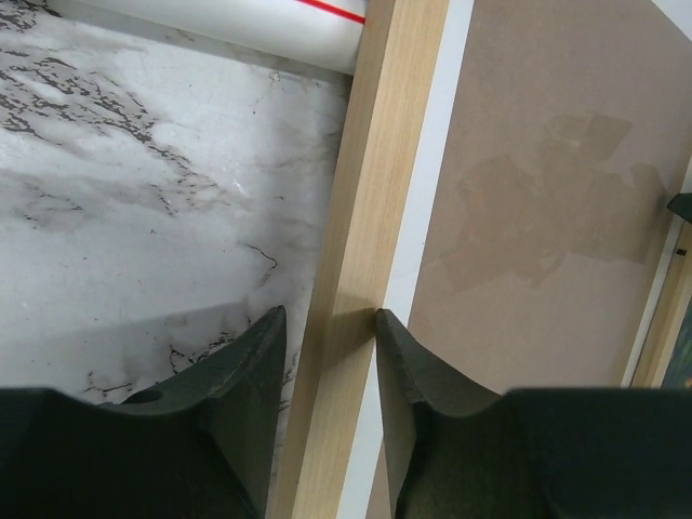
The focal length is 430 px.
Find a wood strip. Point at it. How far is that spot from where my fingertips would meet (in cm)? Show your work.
Where the fingertips would meet: at (330, 318), depth ≈ 14.9 cm
Wood strip: at (402, 32), depth ≈ 13.2 cm
Forward = object depth − fingertip depth = 13.2 − 14.9 = -1.7 cm
Right of the fingertips ≈ 2.3 cm
Down from the fingertips ≈ -9.2 cm
Straight-line distance = √(forward² + right² + down²) = √((-1.7)² + 2.3² + (-9.2)²) = 9.6 cm
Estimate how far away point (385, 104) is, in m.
0.133
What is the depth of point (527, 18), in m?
0.177
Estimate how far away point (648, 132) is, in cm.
26.1
